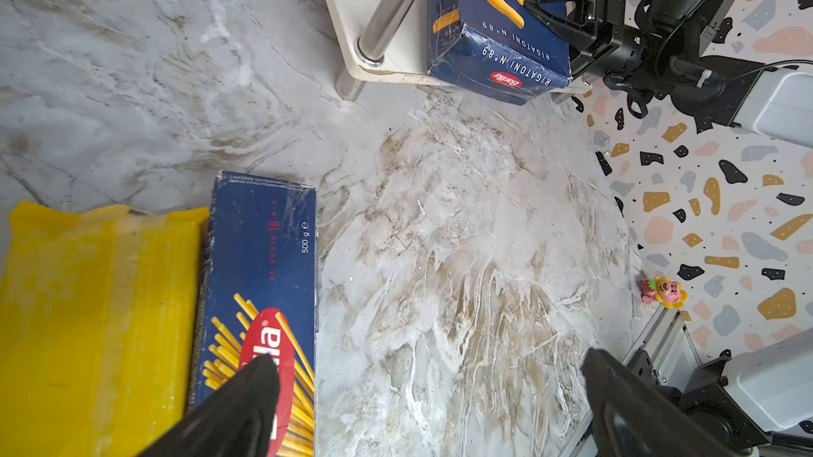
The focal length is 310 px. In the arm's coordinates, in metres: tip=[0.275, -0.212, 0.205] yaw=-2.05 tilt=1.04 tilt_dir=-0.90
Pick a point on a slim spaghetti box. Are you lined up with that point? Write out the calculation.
Slim spaghetti box: pixel (254, 318)
Spot straight below the gripper: (304, 359)
Gap right in the image ≈ -0.036 m
Gap up in the image ≈ 0.024 m
Image right, in the arm's axes = (cos(yaw), sin(yaw)) = (cos(-2.05), sin(-2.05)) = (-0.461, -0.887)
Image up, in the arm's axes = (-sin(yaw), cos(yaw)) = (0.887, -0.461)
Move = gap right × image right + gap up × image up = -0.036 × (-0.461, -0.887) + 0.024 × (0.887, -0.461) = (0.038, 0.021) m
New position = tip + move = (0.275, -0.212) + (0.038, 0.021) = (0.313, -0.191) m
Distance to move = √(0.038² + 0.021²) = 0.043 m
Lined up (within 0.02 m)? 0.043 ≥ 0.02, so no
